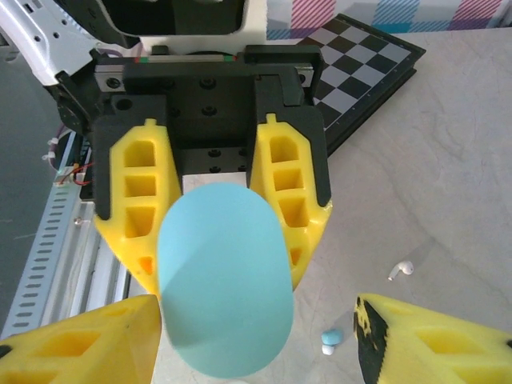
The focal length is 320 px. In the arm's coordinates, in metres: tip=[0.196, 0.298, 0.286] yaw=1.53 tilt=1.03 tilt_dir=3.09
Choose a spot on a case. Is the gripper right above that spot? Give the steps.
Case: at (224, 280)
Where the gripper would land: (257, 311)
Offset right in the image ≈ -0.009 m
Offset up in the image ≈ 0.007 m
Image right, in the arm's axes = (cos(yaw), sin(yaw)) = (cos(1.53), sin(1.53)) = (0.041, 0.999)
Image up, in the arm's axes = (-sin(yaw), cos(yaw)) = (-0.999, 0.041)
Move = offset right × image right + offset up × image up = -0.009 × (0.041, 0.999) + 0.007 × (-0.999, 0.041) = (-0.007, -0.009) m
Goal = tip + move = (0.196, 0.298) + (-0.007, -0.009) = (0.189, 0.289) m
Distance to move = √((-0.007)² + (-0.009)²) = 0.011 m
Lined up (within 0.02 m)? 0.011 < 0.02, so yes
